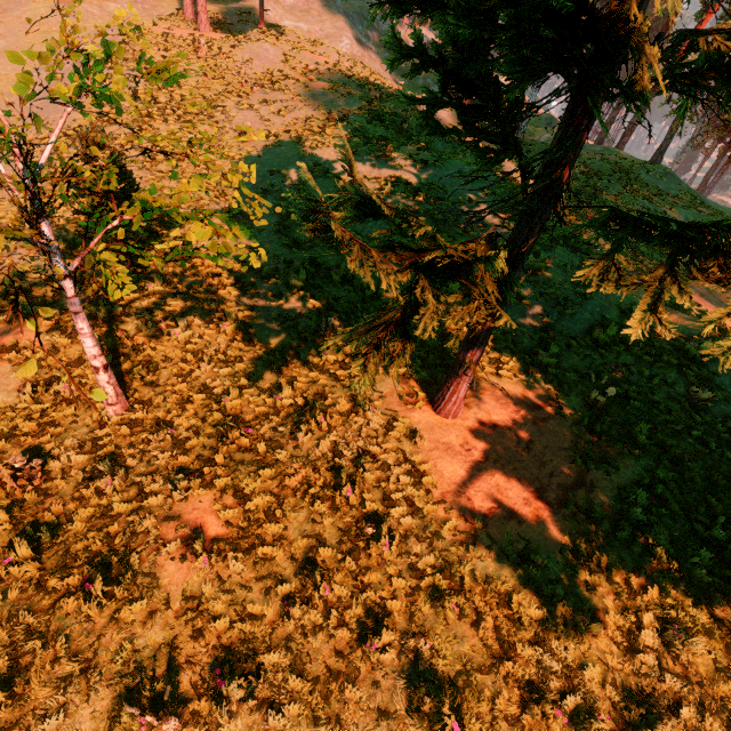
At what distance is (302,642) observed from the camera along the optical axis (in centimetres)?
511

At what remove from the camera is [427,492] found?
6715 millimetres

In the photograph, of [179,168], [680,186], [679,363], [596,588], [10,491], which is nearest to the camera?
[596,588]

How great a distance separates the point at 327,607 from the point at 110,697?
280 cm

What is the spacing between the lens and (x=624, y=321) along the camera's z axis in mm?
10516

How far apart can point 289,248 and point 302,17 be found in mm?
32312

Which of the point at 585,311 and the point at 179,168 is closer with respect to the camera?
the point at 585,311

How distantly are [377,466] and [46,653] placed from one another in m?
5.20

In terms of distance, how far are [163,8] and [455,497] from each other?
38628 millimetres

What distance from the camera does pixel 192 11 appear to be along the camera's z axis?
2573cm

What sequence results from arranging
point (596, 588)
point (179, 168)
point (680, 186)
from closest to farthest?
point (596, 588), point (179, 168), point (680, 186)

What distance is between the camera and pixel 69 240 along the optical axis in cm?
1160

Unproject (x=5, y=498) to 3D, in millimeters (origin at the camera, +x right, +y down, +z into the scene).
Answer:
(-6297, 2325, 6387)

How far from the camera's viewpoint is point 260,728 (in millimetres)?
4598

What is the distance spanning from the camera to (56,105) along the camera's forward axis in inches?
639

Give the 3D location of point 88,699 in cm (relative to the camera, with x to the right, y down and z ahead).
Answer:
(-334, 402, 440)

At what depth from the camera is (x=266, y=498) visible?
640 centimetres

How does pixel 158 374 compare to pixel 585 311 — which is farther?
pixel 585 311

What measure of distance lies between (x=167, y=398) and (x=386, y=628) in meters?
6.39

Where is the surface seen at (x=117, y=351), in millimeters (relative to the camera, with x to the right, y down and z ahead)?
(-6091, -350, 8961)

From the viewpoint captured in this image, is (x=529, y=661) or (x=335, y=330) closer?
(x=529, y=661)

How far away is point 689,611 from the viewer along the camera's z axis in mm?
5863

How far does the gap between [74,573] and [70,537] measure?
2.42 feet
